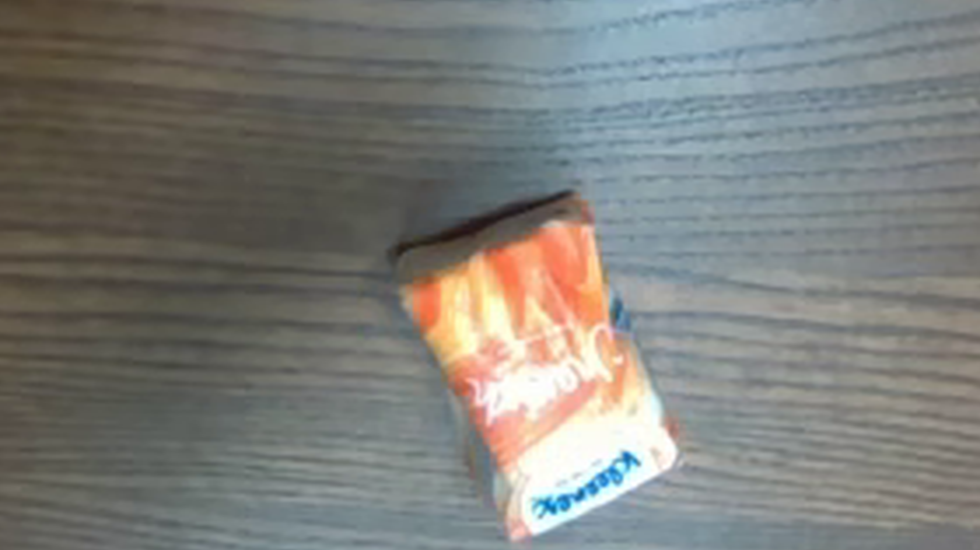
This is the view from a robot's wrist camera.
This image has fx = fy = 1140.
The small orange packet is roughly 2 inches across.
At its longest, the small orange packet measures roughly 3 inches.
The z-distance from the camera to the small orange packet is 11 inches.
